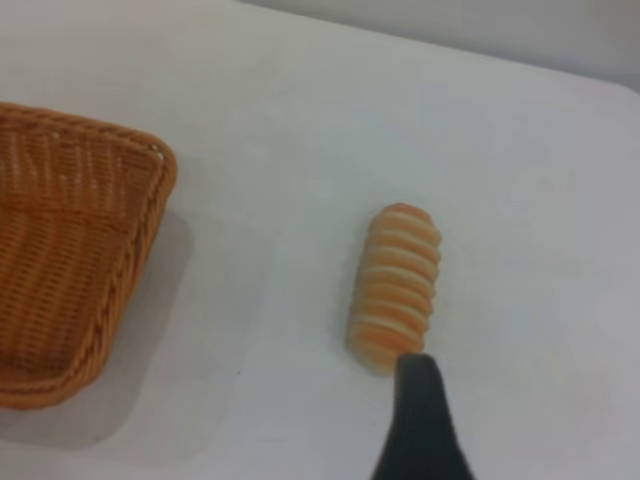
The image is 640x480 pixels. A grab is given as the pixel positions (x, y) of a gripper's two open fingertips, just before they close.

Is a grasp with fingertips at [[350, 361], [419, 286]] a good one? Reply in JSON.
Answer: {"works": false, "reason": "finger_hits_object"}

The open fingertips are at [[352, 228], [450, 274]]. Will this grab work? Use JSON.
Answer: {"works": true}

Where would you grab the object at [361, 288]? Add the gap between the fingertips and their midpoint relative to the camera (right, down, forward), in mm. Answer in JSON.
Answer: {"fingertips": [[341, 276], [443, 301]], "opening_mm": 84, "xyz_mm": [63, 35, 488]}

